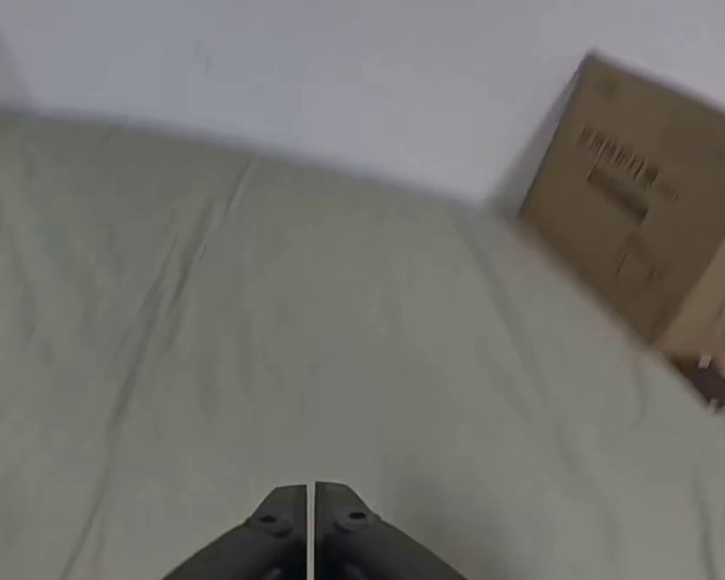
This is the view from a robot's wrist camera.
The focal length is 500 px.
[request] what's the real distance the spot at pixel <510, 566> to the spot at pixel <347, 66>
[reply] About 99.7 cm
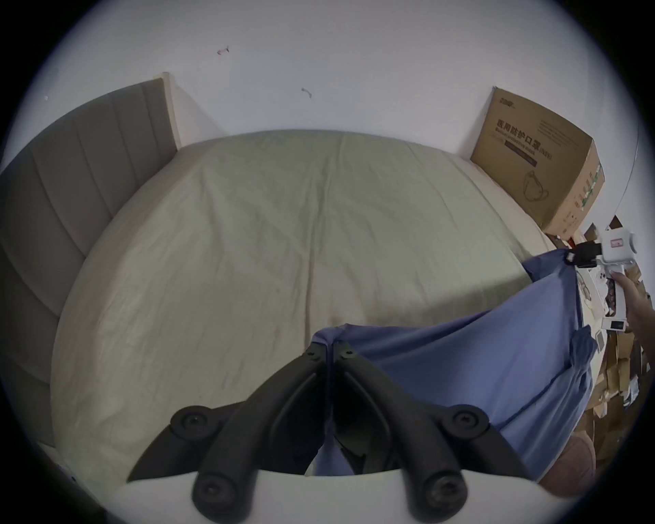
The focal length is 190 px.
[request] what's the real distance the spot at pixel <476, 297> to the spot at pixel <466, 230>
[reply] About 17.2 cm
